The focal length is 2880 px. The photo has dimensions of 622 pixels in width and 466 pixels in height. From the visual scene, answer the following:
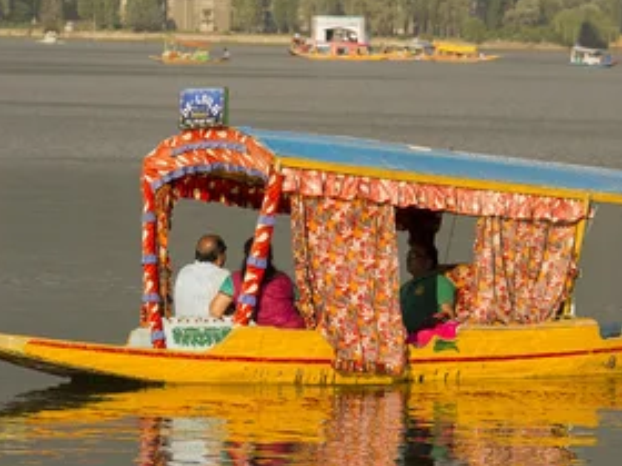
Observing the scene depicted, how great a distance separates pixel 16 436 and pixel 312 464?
3.84 m

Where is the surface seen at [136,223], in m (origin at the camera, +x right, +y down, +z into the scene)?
(-3.75, -0.21, 62.00)

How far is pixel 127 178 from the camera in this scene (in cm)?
7940

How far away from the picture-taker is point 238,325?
3359 centimetres

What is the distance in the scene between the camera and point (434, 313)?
116 ft

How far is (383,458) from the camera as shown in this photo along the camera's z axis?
29.6 m

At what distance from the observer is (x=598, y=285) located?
4890cm

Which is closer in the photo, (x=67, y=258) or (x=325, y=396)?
(x=325, y=396)

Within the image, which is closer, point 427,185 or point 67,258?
point 427,185

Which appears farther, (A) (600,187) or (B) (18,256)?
(B) (18,256)

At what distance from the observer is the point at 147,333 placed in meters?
34.3

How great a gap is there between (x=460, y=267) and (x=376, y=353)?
2.48 m

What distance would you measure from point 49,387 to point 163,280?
2.01m

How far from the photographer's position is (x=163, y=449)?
30.0m

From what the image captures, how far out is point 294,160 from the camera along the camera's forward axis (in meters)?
33.9

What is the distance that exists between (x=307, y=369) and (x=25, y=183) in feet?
141

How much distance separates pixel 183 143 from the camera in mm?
34131

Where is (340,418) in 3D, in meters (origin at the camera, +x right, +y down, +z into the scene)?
(0.34, 2.08, 32.27)

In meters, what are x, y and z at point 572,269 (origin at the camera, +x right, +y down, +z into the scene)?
(3.22, 0.45, 35.43)

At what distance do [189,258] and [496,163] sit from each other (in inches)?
665

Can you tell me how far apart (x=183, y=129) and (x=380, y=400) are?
4029 millimetres
